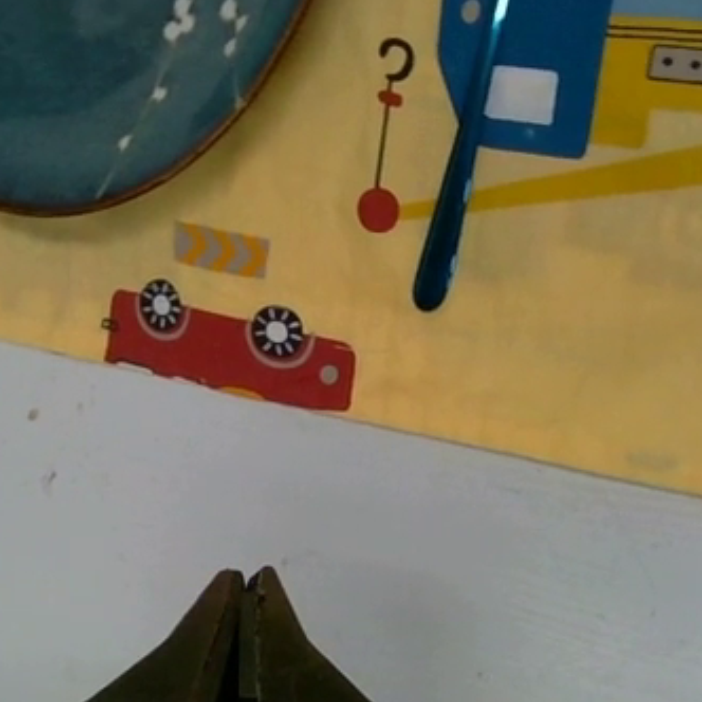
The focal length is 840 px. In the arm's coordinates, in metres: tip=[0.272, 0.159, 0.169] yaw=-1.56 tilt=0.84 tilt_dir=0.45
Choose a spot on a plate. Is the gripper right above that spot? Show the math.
Plate: pixel (53, 68)
Spot straight below the gripper: (448, 478)
Error right in the image ≈ -0.140 m
Error up in the image ≈ 0.146 m
Image right, in the arm's axes = (cos(yaw), sin(yaw)) = (cos(-1.56), sin(-1.56)) = (0.011, -1.000)
Image up, in the arm's axes = (-sin(yaw), cos(yaw)) = (1.000, 0.011)
Move = error right × image right + error up × image up = -0.140 × (0.011, -1.000) + 0.146 × (1.000, 0.011) = (0.144, 0.142) m
Target = tip + move = (0.272, 0.159) + (0.144, 0.142) = (0.416, 0.301) m
Length of the move = √(0.144² + 0.142²) = 0.202 m
Lined up (within 0.02 m)? 0.202 ≥ 0.02, so no
